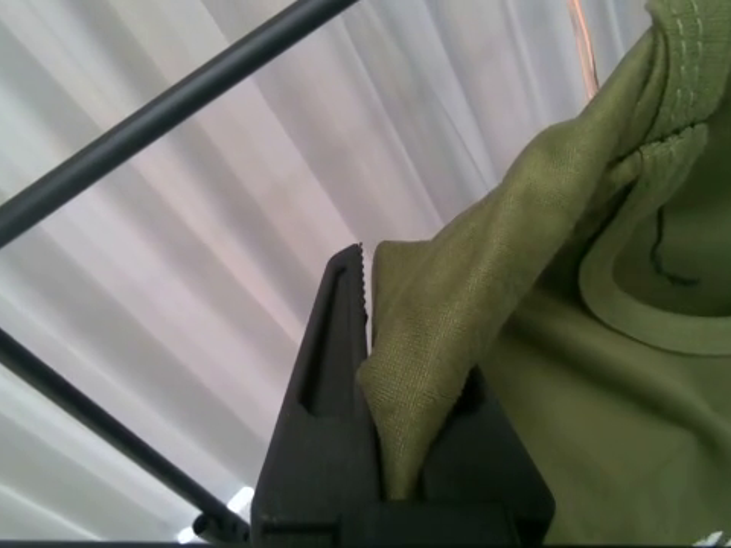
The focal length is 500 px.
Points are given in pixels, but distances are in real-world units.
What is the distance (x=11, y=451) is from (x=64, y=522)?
25.9cm

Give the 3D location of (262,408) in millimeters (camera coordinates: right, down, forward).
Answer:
(-292, 384, 1378)

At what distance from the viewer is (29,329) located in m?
1.01

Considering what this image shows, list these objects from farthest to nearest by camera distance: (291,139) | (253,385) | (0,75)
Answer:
(253,385)
(291,139)
(0,75)

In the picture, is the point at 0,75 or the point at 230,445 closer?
the point at 0,75

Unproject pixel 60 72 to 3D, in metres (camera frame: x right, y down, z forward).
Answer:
(-0.562, -0.372, 0.863)

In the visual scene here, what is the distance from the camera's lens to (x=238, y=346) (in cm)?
125.9

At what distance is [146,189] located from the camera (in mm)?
1008

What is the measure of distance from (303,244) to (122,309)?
0.45 m

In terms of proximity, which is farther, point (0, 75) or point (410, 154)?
point (410, 154)

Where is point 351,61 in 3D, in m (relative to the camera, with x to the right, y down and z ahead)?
(-0.032, -0.451, 1.048)

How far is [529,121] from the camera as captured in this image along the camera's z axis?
1.32 m

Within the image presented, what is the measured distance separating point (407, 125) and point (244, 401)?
2.765 ft

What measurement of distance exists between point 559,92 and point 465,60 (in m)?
0.31

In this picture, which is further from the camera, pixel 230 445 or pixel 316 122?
pixel 230 445

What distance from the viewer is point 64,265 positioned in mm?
1007

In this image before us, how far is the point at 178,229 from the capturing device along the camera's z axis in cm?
106.8

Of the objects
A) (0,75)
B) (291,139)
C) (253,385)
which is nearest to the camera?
(0,75)

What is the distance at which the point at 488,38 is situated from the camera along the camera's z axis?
1183 mm

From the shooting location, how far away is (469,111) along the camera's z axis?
1229mm

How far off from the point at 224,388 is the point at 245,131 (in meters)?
0.68

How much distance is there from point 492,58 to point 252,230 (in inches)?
27.94

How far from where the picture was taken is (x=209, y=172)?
104.2 cm
